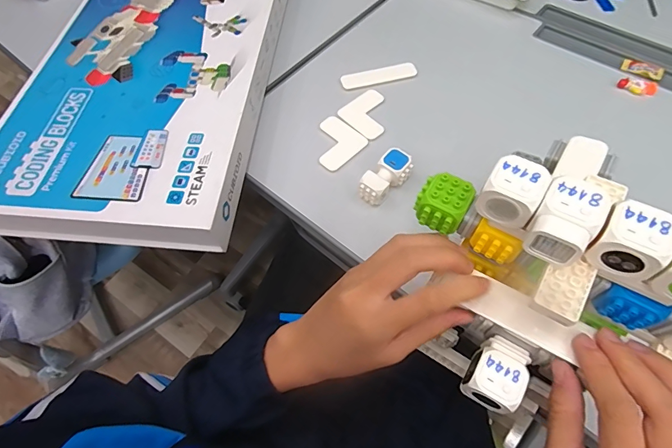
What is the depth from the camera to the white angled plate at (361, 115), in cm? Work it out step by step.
Edges: (370, 89), (371, 140)
Real span across the line of sight ≈ 6.8 cm
Span in the image = sqrt((371 - 370)^2 + (140 - 89)^2) = 51 px
Focal length ≈ 390 px
Depth = focal length * real span / span in the image = 390 * 6.8 / 51 = 52.0 cm
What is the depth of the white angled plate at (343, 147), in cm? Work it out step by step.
Edges: (321, 165), (359, 133)
Real span across the line of sight ≈ 6.3 cm
Span in the image = sqrt((359 - 321)^2 + (165 - 133)^2) = 50 px
Depth = focal length * real span / span in the image = 390 * 6.3 / 50 = 49.1 cm
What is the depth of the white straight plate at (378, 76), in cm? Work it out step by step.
Edges: (341, 84), (416, 69)
Real span across the line of sight ≈ 10.9 cm
Span in the image = sqrt((416 - 341)^2 + (84 - 69)^2) = 76 px
Depth = focal length * real span / span in the image = 390 * 10.9 / 76 = 55.9 cm
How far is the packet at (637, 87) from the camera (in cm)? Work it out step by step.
Edges: (617, 82), (657, 91)
Real span across the line of sight ≈ 5.4 cm
Span in the image = sqrt((657 - 617)^2 + (91 - 82)^2) = 41 px
Depth = focal length * real span / span in the image = 390 * 5.4 / 41 = 51.4 cm
